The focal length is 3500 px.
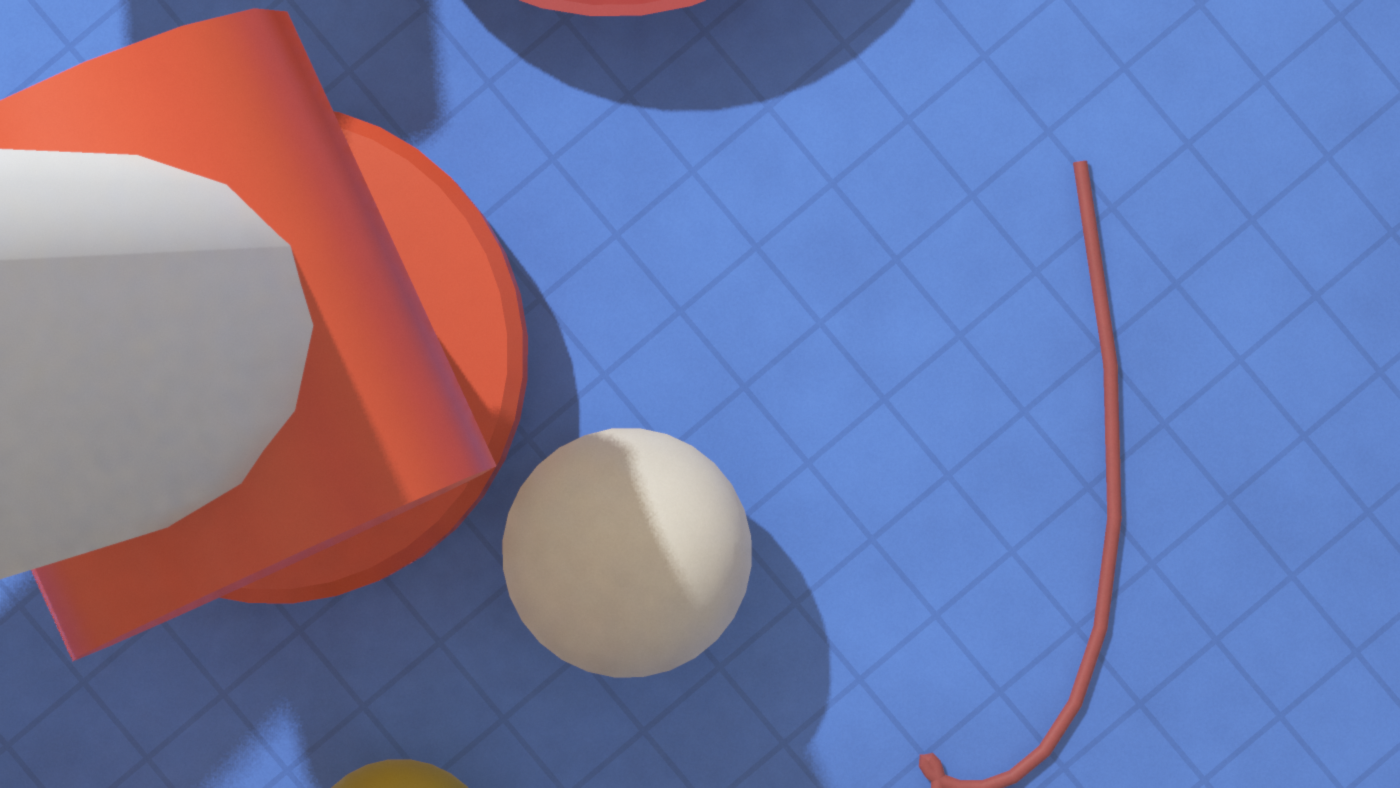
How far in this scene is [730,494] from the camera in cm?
92.4

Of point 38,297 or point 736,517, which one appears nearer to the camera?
point 38,297

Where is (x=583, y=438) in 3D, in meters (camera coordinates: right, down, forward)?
(-0.031, 0.012, 0.928)

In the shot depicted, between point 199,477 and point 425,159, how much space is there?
0.269m

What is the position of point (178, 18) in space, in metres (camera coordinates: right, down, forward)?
(-0.145, -0.104, 0.970)

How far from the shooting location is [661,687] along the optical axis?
0.968 metres

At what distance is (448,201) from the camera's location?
934mm

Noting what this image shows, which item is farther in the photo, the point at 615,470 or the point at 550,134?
the point at 550,134

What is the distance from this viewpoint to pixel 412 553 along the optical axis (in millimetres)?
935

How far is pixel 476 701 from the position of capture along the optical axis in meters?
0.968

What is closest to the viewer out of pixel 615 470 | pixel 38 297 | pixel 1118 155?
pixel 38 297

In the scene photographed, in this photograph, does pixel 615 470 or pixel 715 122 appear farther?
pixel 715 122

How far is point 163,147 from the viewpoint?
2.380 ft

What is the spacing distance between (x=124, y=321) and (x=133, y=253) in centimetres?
2.1

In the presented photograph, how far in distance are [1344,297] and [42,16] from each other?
369 millimetres

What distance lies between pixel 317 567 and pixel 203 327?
28.5cm

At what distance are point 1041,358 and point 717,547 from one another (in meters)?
0.118

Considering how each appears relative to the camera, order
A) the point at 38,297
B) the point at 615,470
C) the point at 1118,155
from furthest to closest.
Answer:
the point at 1118,155, the point at 615,470, the point at 38,297

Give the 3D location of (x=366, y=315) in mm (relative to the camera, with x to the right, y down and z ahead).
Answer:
(-71, -17, 743)

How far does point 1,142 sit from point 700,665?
1.023 feet

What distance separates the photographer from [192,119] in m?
0.729

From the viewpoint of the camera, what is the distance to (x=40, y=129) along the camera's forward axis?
2.369ft

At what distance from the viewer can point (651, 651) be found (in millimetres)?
914
